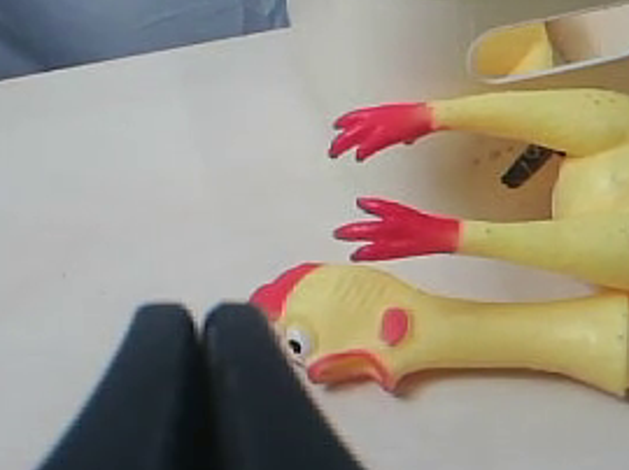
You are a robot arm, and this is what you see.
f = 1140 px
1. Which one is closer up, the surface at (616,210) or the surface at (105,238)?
The surface at (616,210).
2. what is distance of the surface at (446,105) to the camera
Roughly 487mm from the viewpoint.
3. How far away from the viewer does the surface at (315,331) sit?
Looks like 497mm.
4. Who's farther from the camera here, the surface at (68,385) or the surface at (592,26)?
It's the surface at (592,26).
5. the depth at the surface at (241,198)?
Roughly 612mm.
